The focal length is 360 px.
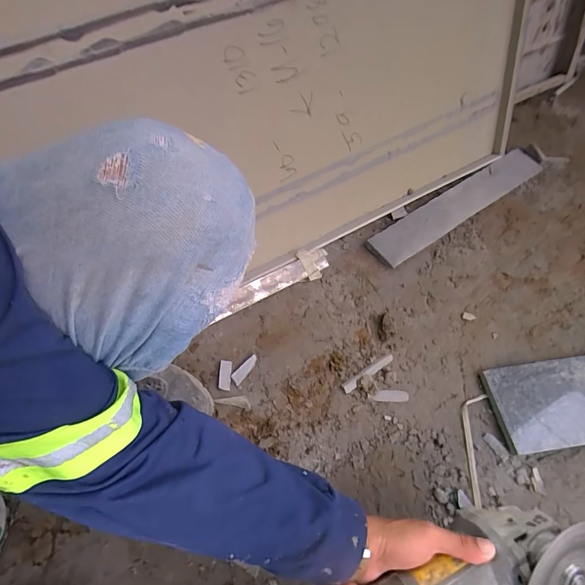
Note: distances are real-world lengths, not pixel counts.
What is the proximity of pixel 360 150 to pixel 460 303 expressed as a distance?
35.5cm

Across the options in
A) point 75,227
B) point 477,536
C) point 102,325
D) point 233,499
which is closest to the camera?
point 75,227

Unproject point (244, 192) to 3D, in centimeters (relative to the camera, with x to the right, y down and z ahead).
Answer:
(-3.3, -6.8, 24.5)

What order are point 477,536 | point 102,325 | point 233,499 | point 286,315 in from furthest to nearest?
point 286,315 > point 477,536 > point 233,499 > point 102,325

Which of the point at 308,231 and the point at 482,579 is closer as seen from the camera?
the point at 482,579

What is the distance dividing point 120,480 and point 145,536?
0.058 metres

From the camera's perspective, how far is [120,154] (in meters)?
0.189

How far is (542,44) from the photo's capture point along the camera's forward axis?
2.934 feet

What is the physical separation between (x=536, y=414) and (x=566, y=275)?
0.315 metres

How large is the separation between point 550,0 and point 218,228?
110.1cm

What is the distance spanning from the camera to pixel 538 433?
578 mm

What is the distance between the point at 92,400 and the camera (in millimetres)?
237

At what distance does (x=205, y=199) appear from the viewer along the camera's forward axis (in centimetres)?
20.3

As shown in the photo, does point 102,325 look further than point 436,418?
No

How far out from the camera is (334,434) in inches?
23.25

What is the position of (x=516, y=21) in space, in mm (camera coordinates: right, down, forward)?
(432, -523, 688)

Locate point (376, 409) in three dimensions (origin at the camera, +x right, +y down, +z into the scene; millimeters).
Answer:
(144, 200, 611)

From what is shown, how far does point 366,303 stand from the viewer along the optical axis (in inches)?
27.52

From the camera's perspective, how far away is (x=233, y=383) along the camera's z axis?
624 mm

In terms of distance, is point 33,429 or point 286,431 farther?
point 286,431

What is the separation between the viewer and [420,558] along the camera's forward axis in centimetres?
32.7

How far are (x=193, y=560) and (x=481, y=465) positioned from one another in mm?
463

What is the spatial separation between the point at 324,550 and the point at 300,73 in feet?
1.989
